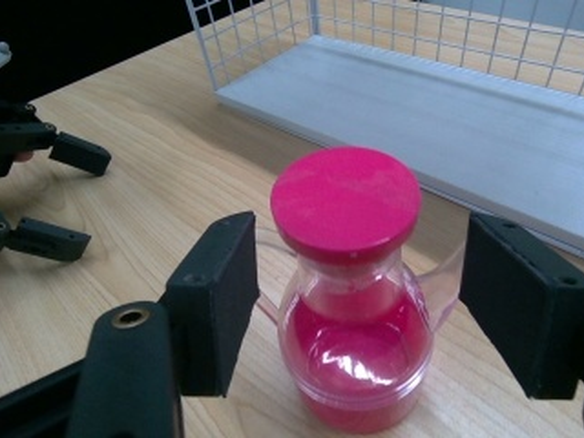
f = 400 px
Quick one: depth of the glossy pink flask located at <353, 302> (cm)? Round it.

Estimated at 12 centimeters.

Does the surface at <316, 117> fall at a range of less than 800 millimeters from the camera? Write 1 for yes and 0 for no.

1

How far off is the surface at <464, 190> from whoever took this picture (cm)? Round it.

About 25 centimeters.

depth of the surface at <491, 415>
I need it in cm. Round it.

Roughly 17 centimeters.

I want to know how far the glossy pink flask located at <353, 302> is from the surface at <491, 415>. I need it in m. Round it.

Roughly 0.11 meters in a straight line.

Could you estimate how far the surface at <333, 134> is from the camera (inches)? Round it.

Estimated at 12 inches.

